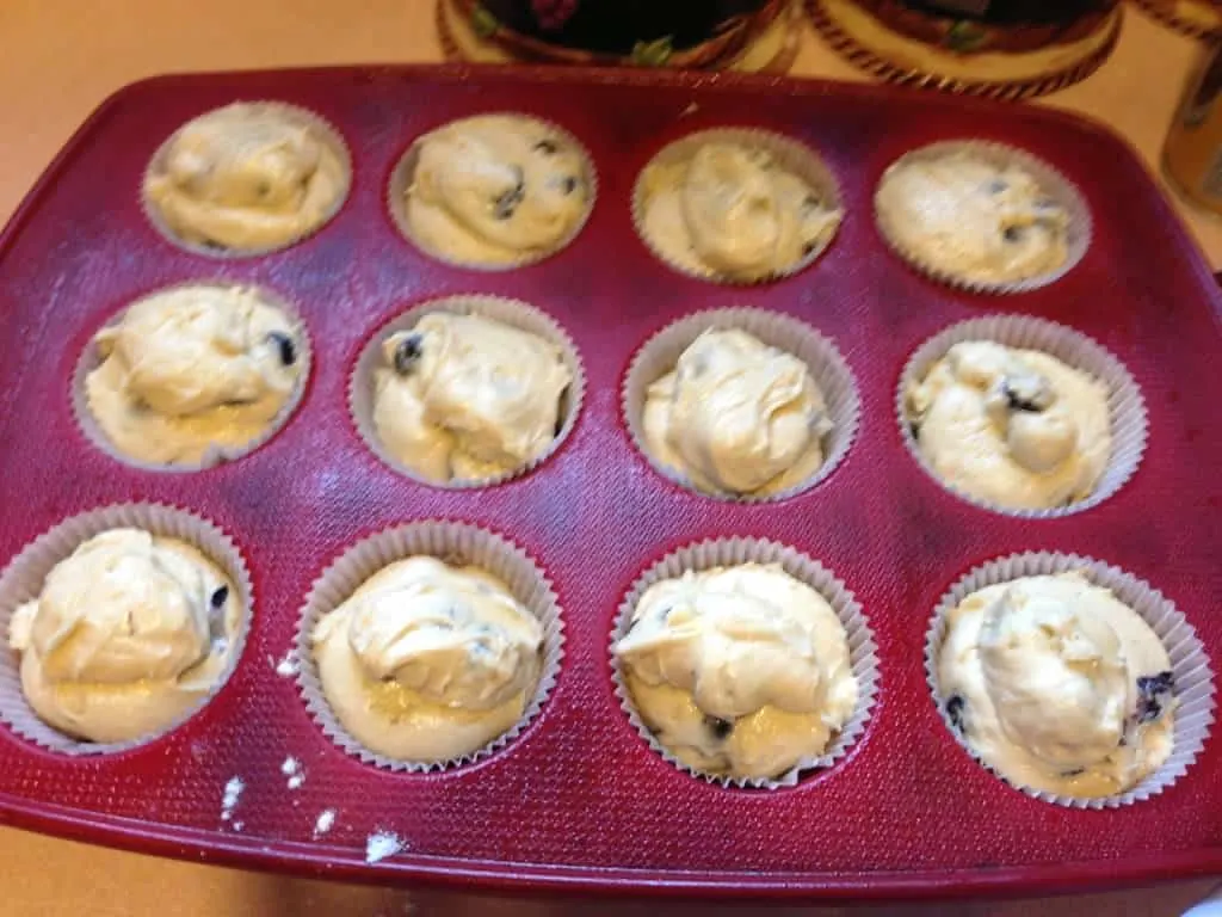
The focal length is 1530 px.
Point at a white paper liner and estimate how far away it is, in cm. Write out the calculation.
Location: (1148, 610)
Endpoints: (962, 578), (1209, 730)
Apparent size = √((1209 − 962)² + (730 − 578)²) = 290 px
True size ≈ 7.0 cm
Depth = focal length × true size ÷ apparent size = 1530 × 7.0 ÷ 290 = 36.9 cm
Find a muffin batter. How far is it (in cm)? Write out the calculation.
Location: (740, 669)
Endpoints: (629, 627), (852, 711)
Apparent size = √((852 − 629)² + (711 − 627)²) = 238 px
True size ≈ 5.6 cm
Depth = focal length × true size ÷ apparent size = 1530 × 5.6 ÷ 238 = 36.0 cm
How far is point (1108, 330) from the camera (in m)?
0.42
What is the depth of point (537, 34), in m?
0.46
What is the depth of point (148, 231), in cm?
43.4
